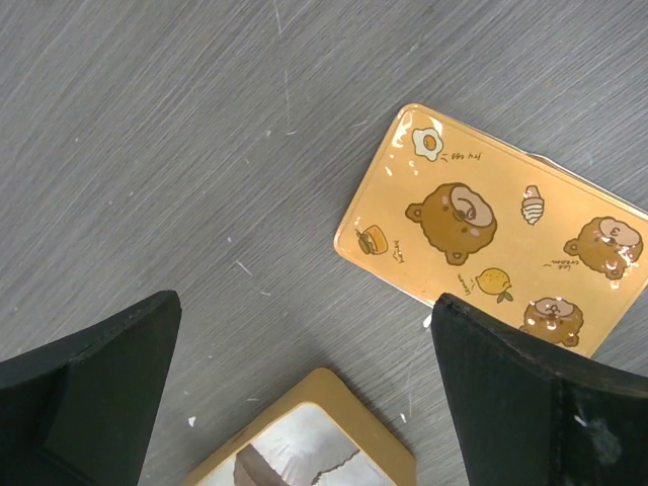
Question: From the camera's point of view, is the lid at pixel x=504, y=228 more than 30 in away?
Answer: no

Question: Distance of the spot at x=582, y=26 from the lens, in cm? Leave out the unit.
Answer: 27.0

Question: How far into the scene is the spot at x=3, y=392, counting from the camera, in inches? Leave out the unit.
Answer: 2.6

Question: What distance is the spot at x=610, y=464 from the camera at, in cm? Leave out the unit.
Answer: 6.3

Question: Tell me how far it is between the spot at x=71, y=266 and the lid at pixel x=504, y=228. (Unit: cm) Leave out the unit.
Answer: 35.3

